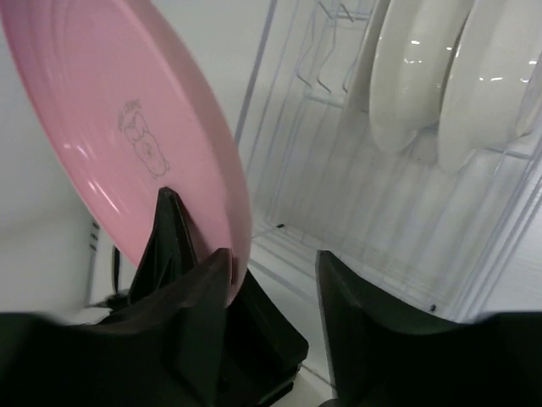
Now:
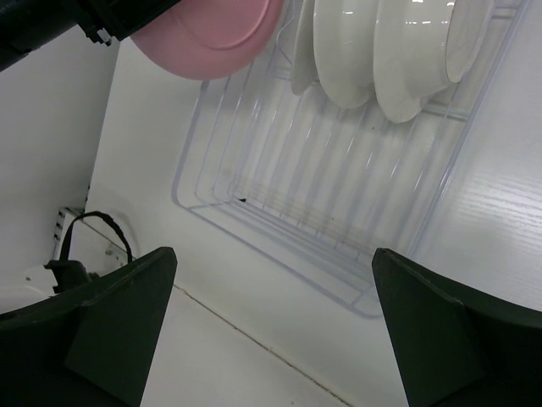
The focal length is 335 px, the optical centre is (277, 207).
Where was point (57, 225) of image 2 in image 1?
[91, 235]
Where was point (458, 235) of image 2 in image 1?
[515, 276]
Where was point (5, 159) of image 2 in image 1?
[41, 181]
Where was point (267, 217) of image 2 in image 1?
[307, 244]
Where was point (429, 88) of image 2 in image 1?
[493, 142]
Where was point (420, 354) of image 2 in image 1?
on the gripper
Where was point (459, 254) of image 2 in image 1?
[515, 296]
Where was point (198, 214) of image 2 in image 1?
hidden
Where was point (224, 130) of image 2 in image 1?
[258, 152]
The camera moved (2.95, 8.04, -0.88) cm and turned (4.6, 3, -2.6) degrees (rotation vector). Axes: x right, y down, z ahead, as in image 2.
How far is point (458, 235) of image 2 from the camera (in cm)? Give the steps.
Match in image 1: (515, 276)
Lens distortion: small
Without the rotation = (515, 276) rotated by (-4.6, -3, 2.6) degrees = (490, 312)
Parallax in y = 312 - 235 = 77 px
Pixels from centre = 312 - 207 = 105 px
Depth = (focal length * move down - pixels from centre * move ahead) / parallax = (335 * 8.04 - 105 * (-0.88)) / 77 = (2693.4 - (-92.4)) / 77 = 2785.8 / 77 = 36.2 cm
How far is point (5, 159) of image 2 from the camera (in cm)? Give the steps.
Match in image 1: (41, 181)
Lens distortion: small
Without the rotation = (41, 181) rotated by (-4.6, -3, 2.6) degrees = (16, 196)
Parallax in y = 196 - 159 = 37 px
Pixels from centre = 196 - 207 = -11 px
Depth = (focal length * move down - pixels from centre * move ahead) / parallax = (335 * 8.04 - (-11) * (-0.88)) / 37 = (2693.4 - 9.68) / 37 = 2683.72 / 37 = 72.5 cm
